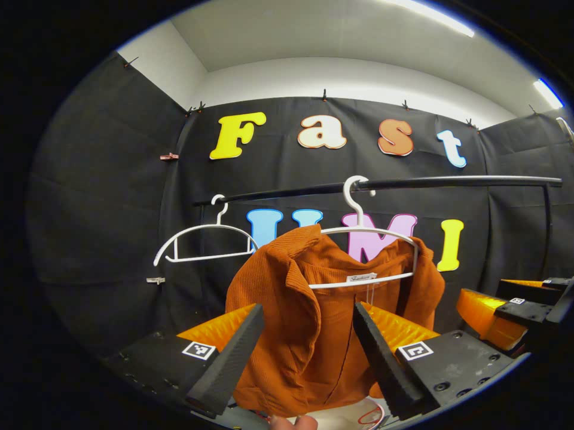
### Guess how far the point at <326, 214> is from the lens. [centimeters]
About 81.6 centimeters.

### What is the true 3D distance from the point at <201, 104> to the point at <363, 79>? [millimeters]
About 1427 millimeters.

